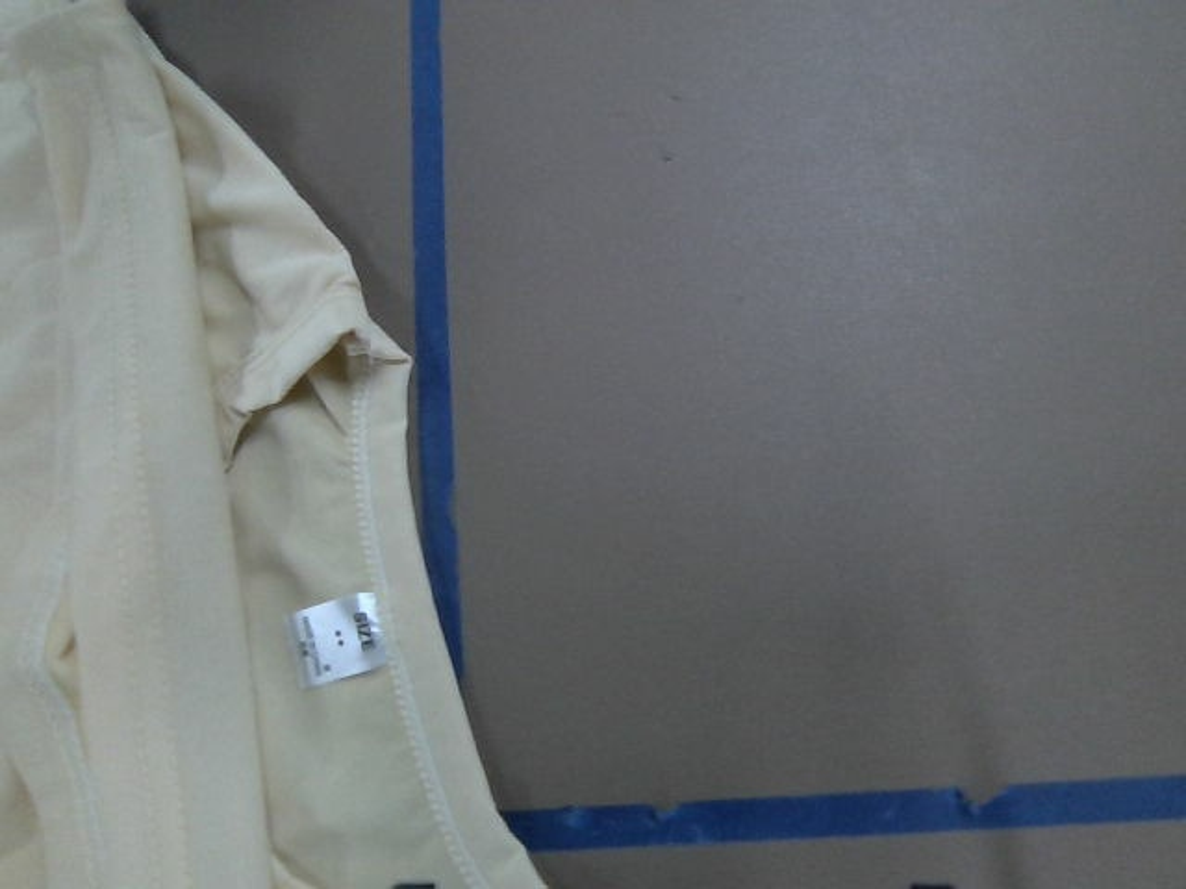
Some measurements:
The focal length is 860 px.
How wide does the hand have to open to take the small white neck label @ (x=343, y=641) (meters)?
0.023 meters
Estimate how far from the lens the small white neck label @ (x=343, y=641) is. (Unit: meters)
0.230 meters
